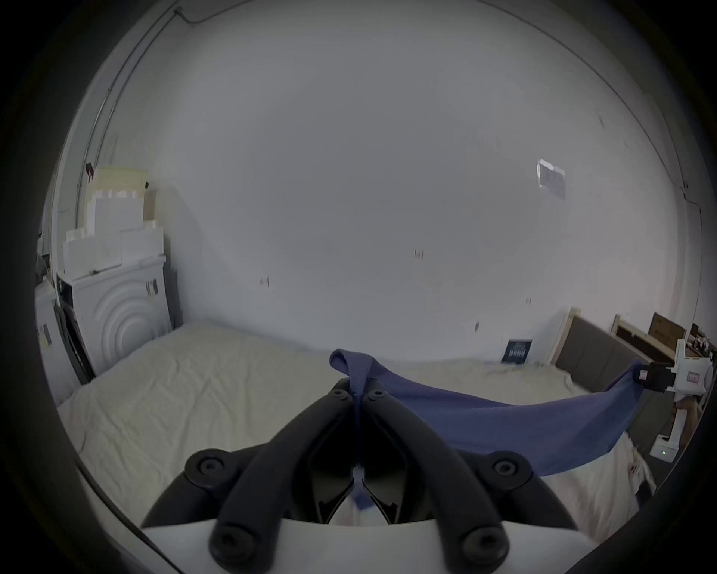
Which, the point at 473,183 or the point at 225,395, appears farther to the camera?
the point at 473,183

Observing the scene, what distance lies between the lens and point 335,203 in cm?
79.3

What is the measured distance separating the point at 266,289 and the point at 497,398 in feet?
3.47

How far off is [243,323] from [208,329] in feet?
0.60

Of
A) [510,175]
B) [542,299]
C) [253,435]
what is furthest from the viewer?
[542,299]

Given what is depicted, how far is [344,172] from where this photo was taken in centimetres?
76.1

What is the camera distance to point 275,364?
2.403ft

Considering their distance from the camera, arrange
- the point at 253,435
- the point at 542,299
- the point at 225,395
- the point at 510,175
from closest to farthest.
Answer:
1. the point at 253,435
2. the point at 225,395
3. the point at 510,175
4. the point at 542,299

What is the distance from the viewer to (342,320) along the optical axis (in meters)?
0.90

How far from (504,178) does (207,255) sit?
1448 mm

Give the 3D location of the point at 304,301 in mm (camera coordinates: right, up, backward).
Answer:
(-237, -59, -898)

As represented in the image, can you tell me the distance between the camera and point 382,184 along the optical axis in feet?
2.50

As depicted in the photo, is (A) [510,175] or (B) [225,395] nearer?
(B) [225,395]

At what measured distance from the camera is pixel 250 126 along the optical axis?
0.72 metres

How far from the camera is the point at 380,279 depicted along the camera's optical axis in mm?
853

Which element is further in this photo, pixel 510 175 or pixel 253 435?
pixel 510 175

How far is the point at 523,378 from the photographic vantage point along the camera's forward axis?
2.338 feet

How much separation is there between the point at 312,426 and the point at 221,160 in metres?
1.17

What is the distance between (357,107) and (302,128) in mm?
248

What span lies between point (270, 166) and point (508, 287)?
119.1 centimetres

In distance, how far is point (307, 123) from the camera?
2.336 feet

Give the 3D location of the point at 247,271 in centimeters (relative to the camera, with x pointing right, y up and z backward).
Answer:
(-51.3, 7.5, -88.9)

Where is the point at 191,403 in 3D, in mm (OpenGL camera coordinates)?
(-495, -341, -434)
